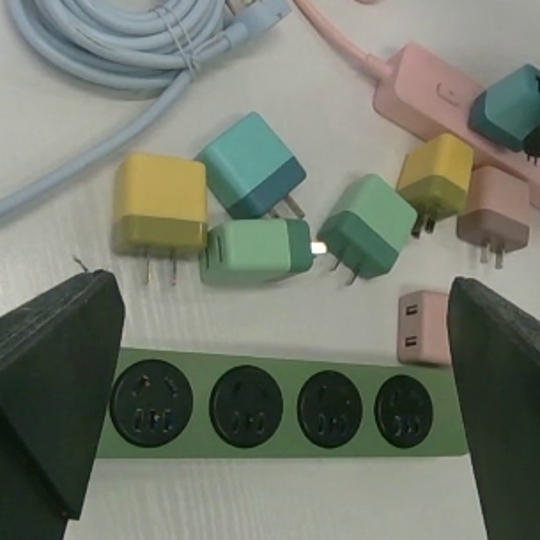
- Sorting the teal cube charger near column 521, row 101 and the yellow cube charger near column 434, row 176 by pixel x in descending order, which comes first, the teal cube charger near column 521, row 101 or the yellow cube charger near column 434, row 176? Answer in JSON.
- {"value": "the teal cube charger"}
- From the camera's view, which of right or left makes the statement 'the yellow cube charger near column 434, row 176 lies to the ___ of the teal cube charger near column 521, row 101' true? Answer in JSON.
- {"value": "left"}
